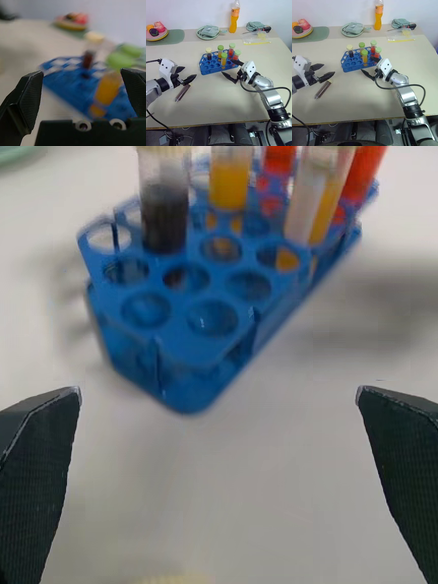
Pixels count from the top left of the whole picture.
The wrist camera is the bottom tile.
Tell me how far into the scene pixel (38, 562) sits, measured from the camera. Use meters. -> approximately 0.070 m
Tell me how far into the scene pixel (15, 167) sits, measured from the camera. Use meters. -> approximately 0.401 m
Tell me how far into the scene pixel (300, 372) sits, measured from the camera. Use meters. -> approximately 0.258 m
